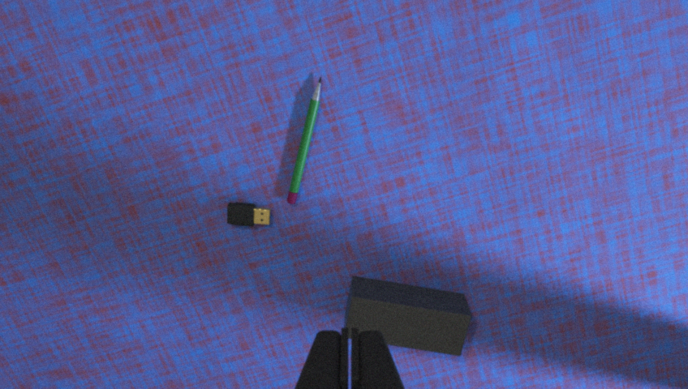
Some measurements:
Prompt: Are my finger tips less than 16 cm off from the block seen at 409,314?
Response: no

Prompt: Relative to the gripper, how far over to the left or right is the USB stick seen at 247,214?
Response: 7.8 cm left

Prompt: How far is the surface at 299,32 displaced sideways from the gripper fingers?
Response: 3.5 cm left

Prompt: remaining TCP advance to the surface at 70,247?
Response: 29.8 cm

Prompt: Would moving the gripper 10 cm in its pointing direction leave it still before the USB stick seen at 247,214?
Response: yes

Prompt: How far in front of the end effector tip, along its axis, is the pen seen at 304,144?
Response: 28.7 cm

